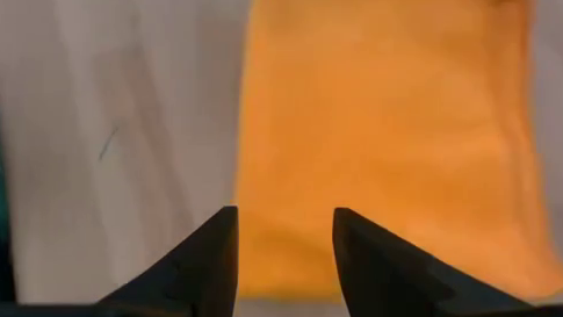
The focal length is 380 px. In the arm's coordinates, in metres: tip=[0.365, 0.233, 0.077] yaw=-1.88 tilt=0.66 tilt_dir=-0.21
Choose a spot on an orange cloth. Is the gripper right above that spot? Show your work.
Orange cloth: pixel (385, 130)
Where the gripper would land: (291, 245)
Offset right in the image ≈ 0.054 m
Offset up in the image ≈ 0.064 m
Image right, in the arm's axes = (cos(yaw), sin(yaw)) = (cos(-1.88), sin(-1.88)) = (-0.304, -0.953)
Image up, in the arm's axes = (-sin(yaw), cos(yaw)) = (0.953, -0.304)
Move = offset right × image right + offset up × image up = 0.054 × (-0.304, -0.953) + 0.064 × (0.953, -0.304) = (0.045, -0.071) m
New position = tip + move = (0.365, 0.233) + (0.045, -0.071) = (0.410, 0.162) m
Length of the move = √(0.045² + (-0.071)²) = 0.084 m
Lined up (within 0.02 m)? 0.084 ≥ 0.02, so no
